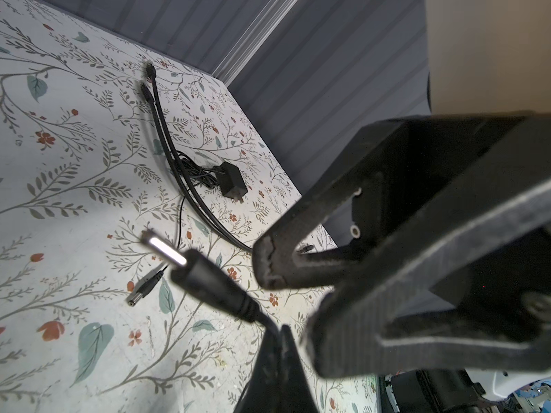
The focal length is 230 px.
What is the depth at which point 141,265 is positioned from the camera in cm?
20.8

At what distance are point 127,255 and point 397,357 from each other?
216mm

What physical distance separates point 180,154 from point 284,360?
11.95 inches

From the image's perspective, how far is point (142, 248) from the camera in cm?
21.7

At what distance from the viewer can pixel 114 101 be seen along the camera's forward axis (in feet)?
0.957

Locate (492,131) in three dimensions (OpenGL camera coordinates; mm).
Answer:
(68, 22, -72)

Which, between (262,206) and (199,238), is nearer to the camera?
(199,238)

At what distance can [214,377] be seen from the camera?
20.4cm

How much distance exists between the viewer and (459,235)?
0.163ft

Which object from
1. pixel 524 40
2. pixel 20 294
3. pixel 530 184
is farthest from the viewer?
pixel 20 294

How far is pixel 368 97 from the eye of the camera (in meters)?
0.590

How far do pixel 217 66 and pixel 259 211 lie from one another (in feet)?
1.557

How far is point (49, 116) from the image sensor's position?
21.6 cm

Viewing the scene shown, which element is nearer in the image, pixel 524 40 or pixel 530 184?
pixel 530 184

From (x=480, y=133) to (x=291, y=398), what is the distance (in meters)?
0.094

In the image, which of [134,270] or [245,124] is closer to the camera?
[134,270]

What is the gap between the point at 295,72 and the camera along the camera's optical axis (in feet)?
2.084

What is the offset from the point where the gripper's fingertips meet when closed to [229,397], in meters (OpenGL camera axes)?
(-0.041, -0.106, -0.110)

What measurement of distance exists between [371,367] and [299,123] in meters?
0.661

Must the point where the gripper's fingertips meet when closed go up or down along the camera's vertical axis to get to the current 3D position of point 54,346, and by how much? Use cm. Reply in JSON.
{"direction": "down", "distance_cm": 2.9}

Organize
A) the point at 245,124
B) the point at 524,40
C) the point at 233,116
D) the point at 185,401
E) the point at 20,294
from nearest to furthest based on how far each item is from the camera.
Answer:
the point at 524,40 < the point at 20,294 < the point at 185,401 < the point at 233,116 < the point at 245,124

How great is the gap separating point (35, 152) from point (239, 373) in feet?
0.833

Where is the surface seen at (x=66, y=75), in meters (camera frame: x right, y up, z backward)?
(-0.230, 0.135, -0.257)

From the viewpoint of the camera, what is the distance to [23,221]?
6.36 inches

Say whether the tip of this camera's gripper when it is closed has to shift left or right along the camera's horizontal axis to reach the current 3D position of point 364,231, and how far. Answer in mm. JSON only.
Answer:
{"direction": "right", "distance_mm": 42}

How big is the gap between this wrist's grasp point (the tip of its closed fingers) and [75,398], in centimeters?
13.6

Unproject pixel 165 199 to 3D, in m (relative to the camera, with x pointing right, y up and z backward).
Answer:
(-0.128, 0.007, -0.271)
